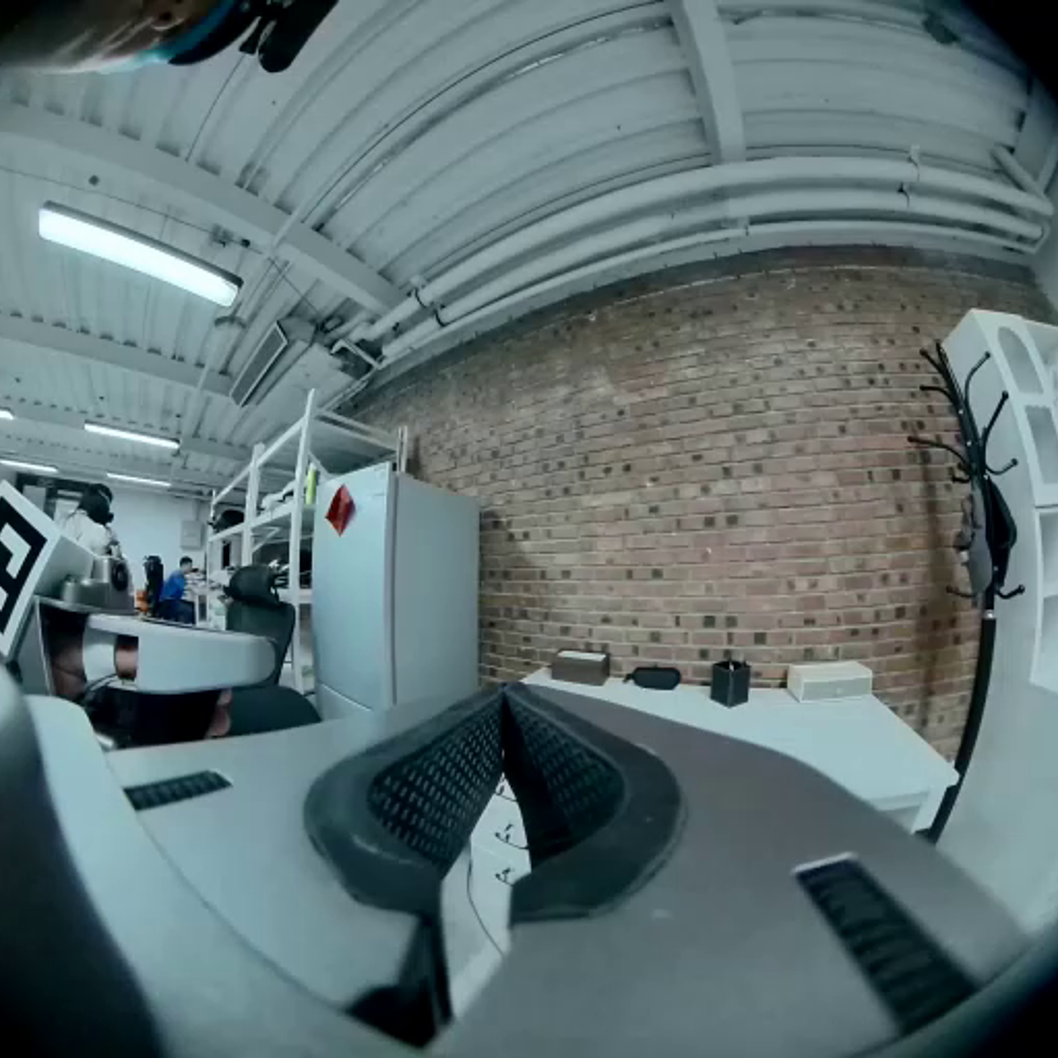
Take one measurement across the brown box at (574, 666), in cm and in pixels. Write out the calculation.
Actual size: about 20.4 cm
Edge pixels: (552, 664), (608, 670)
Apparent size = sqrt((608 - 552)^2 + (670 - 664)^2) = 56 px
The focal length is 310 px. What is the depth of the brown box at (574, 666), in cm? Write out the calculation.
Depth = focal length * actual size / apparent size = 310 * 20.4 / 56 = 112.9 cm
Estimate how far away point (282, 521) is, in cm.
143.8
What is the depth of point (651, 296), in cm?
117.0
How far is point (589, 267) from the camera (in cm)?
115.4
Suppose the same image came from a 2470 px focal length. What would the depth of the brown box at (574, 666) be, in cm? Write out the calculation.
Depth = focal length * actual size / apparent size = 2470 * 20.4 / 56 = 899.8 cm
